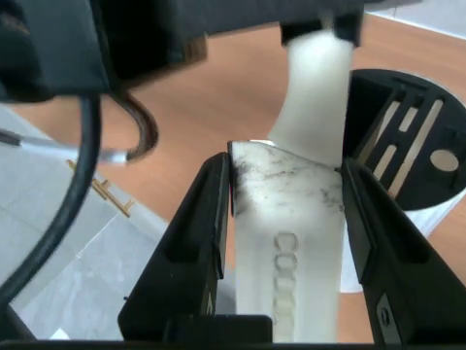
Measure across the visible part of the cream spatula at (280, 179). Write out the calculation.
Real size ≈ 3.9 cm
Opposite edges: (236, 177), (341, 182)
Size in the image = √((341 − 236)² + (182 − 177)²) = 105 px
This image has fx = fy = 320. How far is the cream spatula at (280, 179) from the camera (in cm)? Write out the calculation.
Distance = focal length × real size ÷ size in the image = 320 × 3.9 ÷ 105 = 11.9 cm
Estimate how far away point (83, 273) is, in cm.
121.3
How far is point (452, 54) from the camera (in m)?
0.598
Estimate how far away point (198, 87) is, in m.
0.621
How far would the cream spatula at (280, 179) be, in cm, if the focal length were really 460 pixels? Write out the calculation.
Distance = focal length × real size ÷ size in the image = 460 × 3.9 ÷ 105 = 17.1 cm
